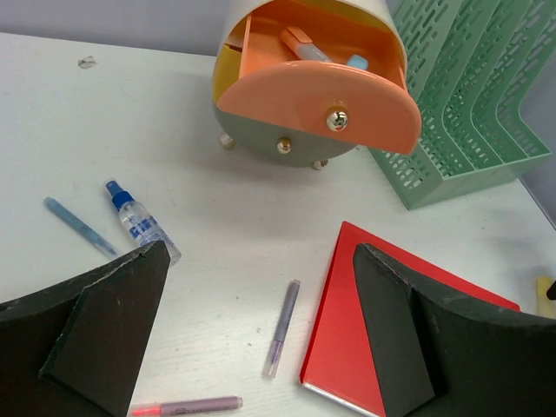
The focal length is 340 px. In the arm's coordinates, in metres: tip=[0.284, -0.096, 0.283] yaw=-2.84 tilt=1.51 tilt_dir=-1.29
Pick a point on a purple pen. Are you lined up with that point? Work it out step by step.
Purple pen: pixel (228, 403)
Going straight down, the gripper lands at: (189, 367)
Offset right in the image ≈ 0.044 m
Offset up in the image ≈ -0.033 m
Image right, in the arm's axes = (cos(yaw), sin(yaw)) = (cos(-2.84), sin(-2.84)) = (-0.955, -0.297)
Image up, in the arm's axes = (-sin(yaw), cos(yaw)) = (0.297, -0.955)
Move = offset right * image right + offset up * image up = 0.044 * (-0.955, -0.297) + (-0.033) * (0.297, -0.955) = (-0.052, 0.018) m
Target = tip + move = (0.284, -0.096) + (-0.052, 0.018) = (0.232, -0.078) m
Length of the move = sqrt((-0.052)^2 + 0.018^2) = 0.055 m
Lined up (within 0.02 m)? 0.055 >= 0.02, so no
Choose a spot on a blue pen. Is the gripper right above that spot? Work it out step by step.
Blue pen: pixel (66, 216)
Going straight down, the gripper lands at: (189, 367)
Offset right in the image ≈ -0.164 m
Offset up in the image ≈ 0.149 m
Image right, in the arm's axes = (cos(yaw), sin(yaw)) = (cos(-2.84), sin(-2.84)) = (-0.955, -0.297)
Image up, in the arm's axes = (-sin(yaw), cos(yaw)) = (0.297, -0.955)
Move = offset right * image right + offset up * image up = -0.164 * (-0.955, -0.297) + 0.149 * (0.297, -0.955) = (0.201, -0.094) m
Target = tip + move = (0.284, -0.096) + (0.201, -0.094) = (0.485, -0.190) m
Length of the move = sqrt(0.201^2 + (-0.094)^2) = 0.222 m
Lined up (within 0.02 m)? 0.222 >= 0.02, so no
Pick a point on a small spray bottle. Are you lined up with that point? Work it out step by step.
Small spray bottle: pixel (135, 219)
Going straight down, the gripper lands at: (189, 367)
Offset right in the image ≈ -0.086 m
Offset up in the image ≈ 0.149 m
Image right, in the arm's axes = (cos(yaw), sin(yaw)) = (cos(-2.84), sin(-2.84)) = (-0.955, -0.297)
Image up, in the arm's axes = (-sin(yaw), cos(yaw)) = (0.297, -0.955)
Move = offset right * image right + offset up * image up = -0.086 * (-0.955, -0.297) + 0.149 * (0.297, -0.955) = (0.126, -0.117) m
Target = tip + move = (0.284, -0.096) + (0.126, -0.117) = (0.410, -0.213) m
Length of the move = sqrt(0.126^2 + (-0.117)^2) = 0.172 m
Lined up (within 0.02 m)? 0.172 >= 0.02, so no
